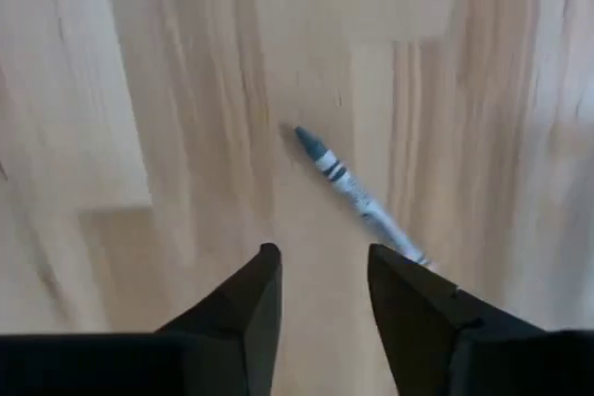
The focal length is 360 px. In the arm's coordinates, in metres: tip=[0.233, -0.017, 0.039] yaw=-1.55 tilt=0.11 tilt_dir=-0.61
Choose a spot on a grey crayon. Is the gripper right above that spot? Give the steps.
Grey crayon: at (361, 198)
Going straight down, the gripper lands at: (312, 207)
Gap right in the picture ≈ 0.022 m
Gap up in the picture ≈ 0.005 m
Picture right, in the arm's axes = (cos(yaw), sin(yaw)) = (cos(-1.55), sin(-1.55)) = (0.021, -1.000)
Picture up, in the arm's axes = (-sin(yaw), cos(yaw)) = (1.000, 0.021)
Move = gap right × picture right + gap up × picture up = 0.022 × (0.021, -1.000) + 0.005 × (1.000, 0.021) = (0.005, -0.022) m
New position = tip + move = (0.233, -0.017) + (0.005, -0.022) = (0.238, -0.039) m
Length of the move = √(0.005² + (-0.022)²) = 0.023 m
Lined up (within 0.02 m)? 0.023 ≥ 0.02, so no
